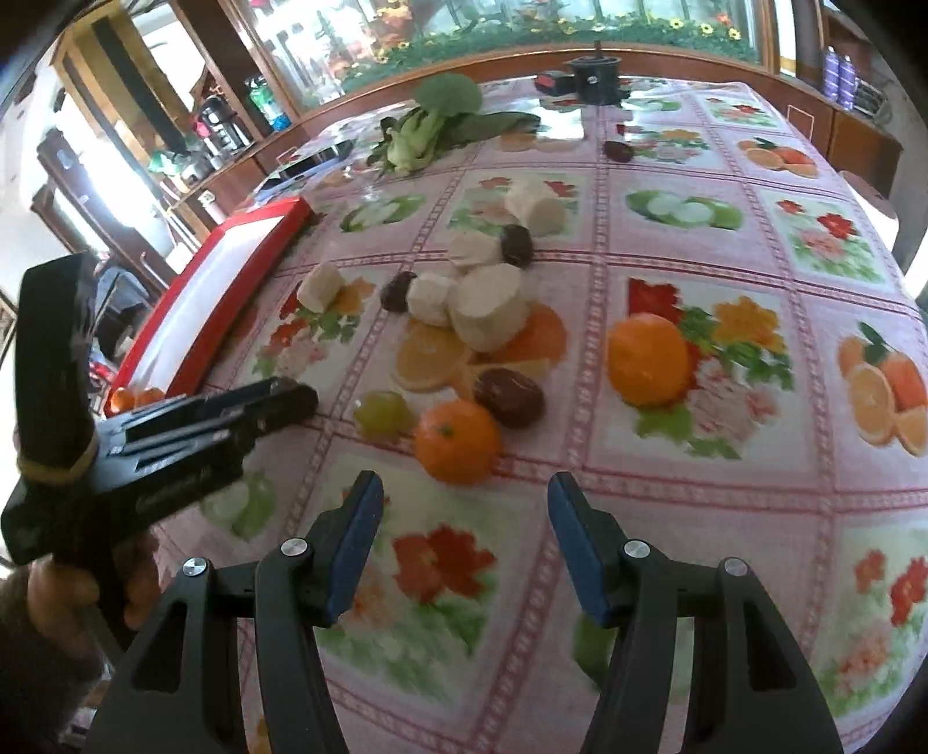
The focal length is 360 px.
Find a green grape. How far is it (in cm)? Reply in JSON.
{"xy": [381, 414], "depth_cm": 15.1}
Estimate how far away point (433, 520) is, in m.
0.139
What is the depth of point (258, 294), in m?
0.277
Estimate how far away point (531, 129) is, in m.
0.291
